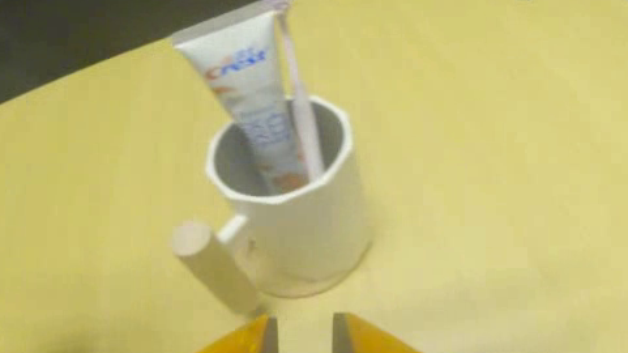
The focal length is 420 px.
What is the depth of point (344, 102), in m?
0.413
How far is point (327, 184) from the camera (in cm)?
19.7
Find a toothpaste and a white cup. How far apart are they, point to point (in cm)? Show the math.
Toothpaste: pixel (225, 45), depth ≈ 16.4 cm
White cup: pixel (294, 234), depth ≈ 21.7 cm
Difference in the image plane ≈ 10.4 cm
Depth difference = 21.7 - 16.4 = 5.3 cm
Total distance = √(difference in the image plane² + depth difference²) = √(10.4² + 5.3²) = 11.7 cm
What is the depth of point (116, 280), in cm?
31.0
